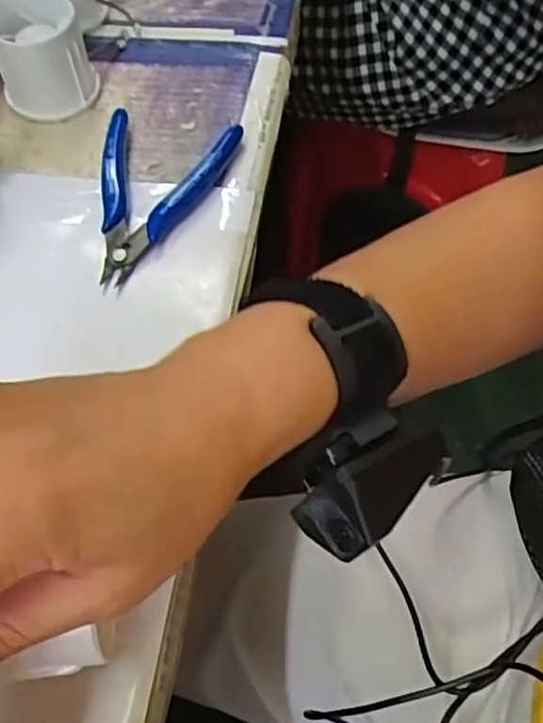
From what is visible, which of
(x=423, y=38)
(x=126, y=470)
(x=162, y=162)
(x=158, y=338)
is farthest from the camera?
(x=423, y=38)

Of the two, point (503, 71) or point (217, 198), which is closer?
point (217, 198)

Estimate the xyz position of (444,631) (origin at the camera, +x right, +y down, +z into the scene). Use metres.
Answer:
(0.100, 0.156, 0.375)

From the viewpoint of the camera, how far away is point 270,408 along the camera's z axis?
0.204m

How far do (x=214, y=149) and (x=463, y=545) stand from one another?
0.276 meters

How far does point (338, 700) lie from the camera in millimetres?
413

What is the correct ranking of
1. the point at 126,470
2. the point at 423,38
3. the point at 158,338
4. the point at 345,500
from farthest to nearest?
the point at 423,38 → the point at 158,338 → the point at 345,500 → the point at 126,470

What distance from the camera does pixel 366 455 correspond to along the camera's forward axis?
23.6 centimetres

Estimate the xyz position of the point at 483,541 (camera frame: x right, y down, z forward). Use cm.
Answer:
(12.9, 11.0, 40.0)

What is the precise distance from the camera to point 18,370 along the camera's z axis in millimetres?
342

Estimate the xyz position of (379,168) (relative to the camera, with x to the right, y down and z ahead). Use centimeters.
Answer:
(13.7, -24.5, 85.0)

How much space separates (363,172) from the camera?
33.58 inches

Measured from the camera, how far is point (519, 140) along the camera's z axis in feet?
2.432

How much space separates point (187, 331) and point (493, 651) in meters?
0.248

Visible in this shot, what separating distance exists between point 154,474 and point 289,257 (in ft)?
2.487

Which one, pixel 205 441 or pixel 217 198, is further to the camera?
pixel 217 198

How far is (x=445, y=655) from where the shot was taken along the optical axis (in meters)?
0.371

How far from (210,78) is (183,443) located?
30.7 centimetres

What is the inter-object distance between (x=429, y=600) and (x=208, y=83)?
1.125 feet

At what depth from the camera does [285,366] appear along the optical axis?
8.45 inches

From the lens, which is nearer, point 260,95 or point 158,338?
point 158,338

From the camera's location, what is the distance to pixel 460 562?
1.292 feet

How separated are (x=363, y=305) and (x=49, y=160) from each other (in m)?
0.244
